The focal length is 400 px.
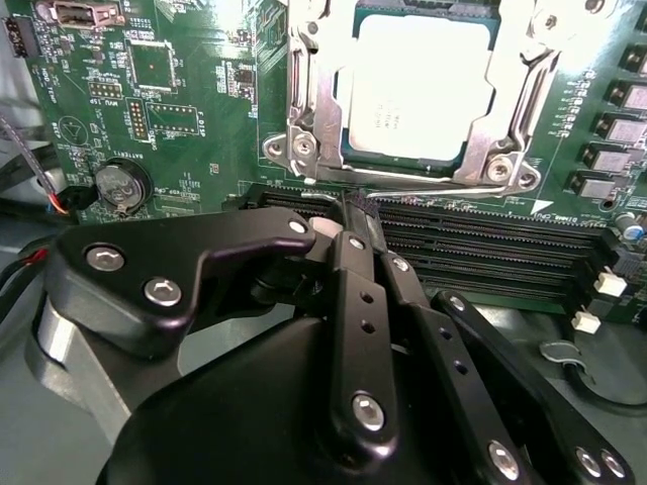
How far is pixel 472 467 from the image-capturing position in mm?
63

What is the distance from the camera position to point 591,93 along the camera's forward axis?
0.417 ft

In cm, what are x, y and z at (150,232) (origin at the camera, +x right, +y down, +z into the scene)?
(-3.7, -0.2, 8.5)

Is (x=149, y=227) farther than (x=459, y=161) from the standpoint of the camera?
No

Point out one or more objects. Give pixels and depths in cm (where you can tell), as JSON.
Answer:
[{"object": "coin battery", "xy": [121, 185], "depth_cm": 16.7}, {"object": "thin wire locking lever", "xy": [444, 192]}, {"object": "cpu cover", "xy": [310, 100], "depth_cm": 13.6}]

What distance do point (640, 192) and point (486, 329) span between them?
0.088 m

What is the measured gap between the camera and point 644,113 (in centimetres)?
12.6

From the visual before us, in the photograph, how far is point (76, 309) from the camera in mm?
69

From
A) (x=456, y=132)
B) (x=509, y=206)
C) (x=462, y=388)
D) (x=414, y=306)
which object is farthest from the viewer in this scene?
(x=509, y=206)

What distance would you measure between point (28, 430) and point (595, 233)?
0.684 feet

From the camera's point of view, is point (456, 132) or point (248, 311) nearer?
point (248, 311)

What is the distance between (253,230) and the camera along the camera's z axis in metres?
0.102

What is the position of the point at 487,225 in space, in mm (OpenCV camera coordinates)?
(65, -6, 157)

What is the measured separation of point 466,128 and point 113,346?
0.391ft

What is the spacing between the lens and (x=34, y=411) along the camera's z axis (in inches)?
5.13

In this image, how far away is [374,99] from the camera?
0.429 feet

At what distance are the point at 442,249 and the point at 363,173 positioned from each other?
4.8 centimetres

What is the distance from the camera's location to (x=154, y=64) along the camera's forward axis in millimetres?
142
